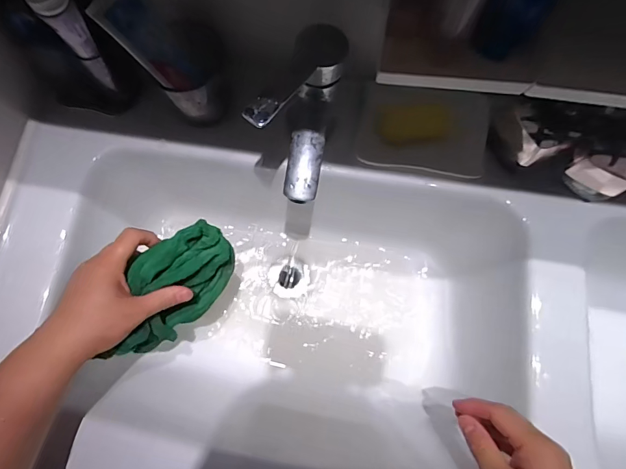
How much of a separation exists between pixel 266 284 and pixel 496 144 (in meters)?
0.330

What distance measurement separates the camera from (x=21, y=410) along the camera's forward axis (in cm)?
27.2

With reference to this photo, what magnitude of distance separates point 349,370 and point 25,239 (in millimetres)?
430

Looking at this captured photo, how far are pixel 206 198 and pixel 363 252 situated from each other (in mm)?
243

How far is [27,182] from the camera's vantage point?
42.0 centimetres

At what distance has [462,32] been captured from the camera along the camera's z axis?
12.37 inches

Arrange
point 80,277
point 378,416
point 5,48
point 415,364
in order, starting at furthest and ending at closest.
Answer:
1. point 415,364
2. point 378,416
3. point 5,48
4. point 80,277

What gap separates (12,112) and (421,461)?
0.570 meters

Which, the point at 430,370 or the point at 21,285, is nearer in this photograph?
the point at 21,285

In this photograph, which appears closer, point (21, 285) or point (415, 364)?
point (21, 285)

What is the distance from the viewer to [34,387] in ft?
0.914

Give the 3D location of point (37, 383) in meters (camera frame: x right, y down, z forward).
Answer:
(-0.205, 0.111, 0.280)

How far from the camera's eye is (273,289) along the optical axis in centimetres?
55.9

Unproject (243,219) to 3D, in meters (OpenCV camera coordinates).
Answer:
(-0.102, -0.022, 0.567)

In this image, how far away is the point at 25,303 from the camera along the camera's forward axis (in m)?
0.411

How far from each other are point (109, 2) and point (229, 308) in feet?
1.251

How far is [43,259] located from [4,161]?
120mm

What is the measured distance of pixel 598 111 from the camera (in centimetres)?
40.2

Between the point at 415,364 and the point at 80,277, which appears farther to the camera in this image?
the point at 415,364

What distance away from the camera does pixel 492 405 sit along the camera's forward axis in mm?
371

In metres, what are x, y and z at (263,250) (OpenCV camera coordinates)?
(-0.072, 0.022, 0.569)

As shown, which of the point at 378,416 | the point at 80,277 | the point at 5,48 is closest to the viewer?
the point at 80,277

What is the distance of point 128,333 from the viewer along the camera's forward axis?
33.9 cm
